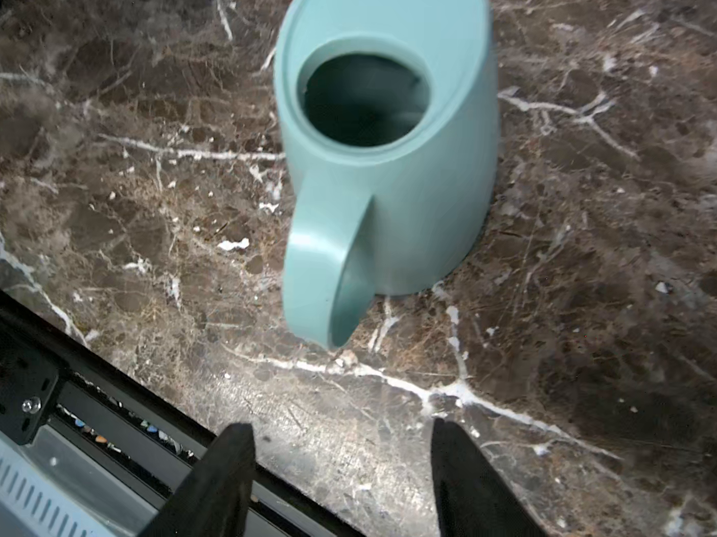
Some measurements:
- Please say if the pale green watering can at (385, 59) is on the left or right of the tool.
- The answer is right.
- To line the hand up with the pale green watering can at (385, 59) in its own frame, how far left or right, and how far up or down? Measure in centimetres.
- Move the gripper 1.7 cm right and 8.7 cm up.
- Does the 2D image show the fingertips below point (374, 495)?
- No.
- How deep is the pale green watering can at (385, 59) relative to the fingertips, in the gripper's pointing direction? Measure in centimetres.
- Something like 8.8 cm.
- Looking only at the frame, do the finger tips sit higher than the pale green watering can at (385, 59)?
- No.
